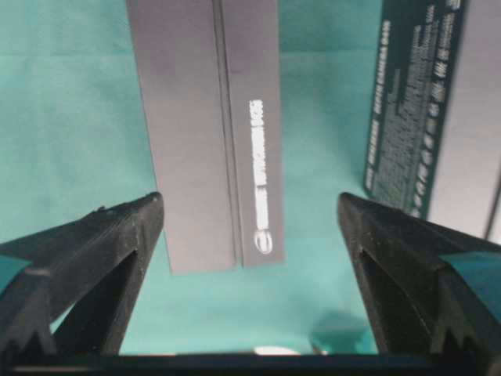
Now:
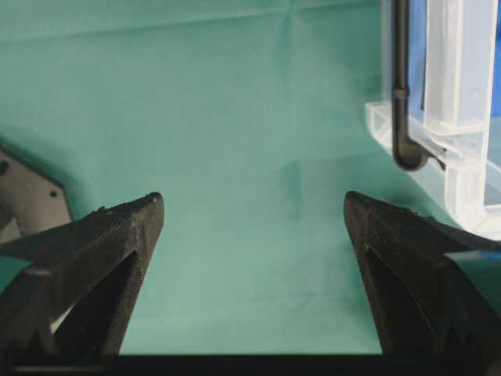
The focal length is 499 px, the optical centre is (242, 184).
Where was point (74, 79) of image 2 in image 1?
out of view
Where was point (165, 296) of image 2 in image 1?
out of view
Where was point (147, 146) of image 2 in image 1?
out of view
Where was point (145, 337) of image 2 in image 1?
out of view
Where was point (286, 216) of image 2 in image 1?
out of view
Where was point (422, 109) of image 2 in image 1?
out of view
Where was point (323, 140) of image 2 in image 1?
out of view
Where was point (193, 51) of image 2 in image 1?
out of view
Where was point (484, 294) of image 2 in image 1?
on the gripper
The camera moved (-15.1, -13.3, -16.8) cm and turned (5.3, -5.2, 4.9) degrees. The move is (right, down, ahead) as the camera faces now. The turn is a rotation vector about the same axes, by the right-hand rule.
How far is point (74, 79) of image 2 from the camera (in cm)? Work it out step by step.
Match in image 1: out of view, so can't triangulate
Estimated depth ≈ 35.4 cm
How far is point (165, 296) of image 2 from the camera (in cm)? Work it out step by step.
Match in image 1: out of view, so can't triangulate
Estimated depth ≈ 43.0 cm
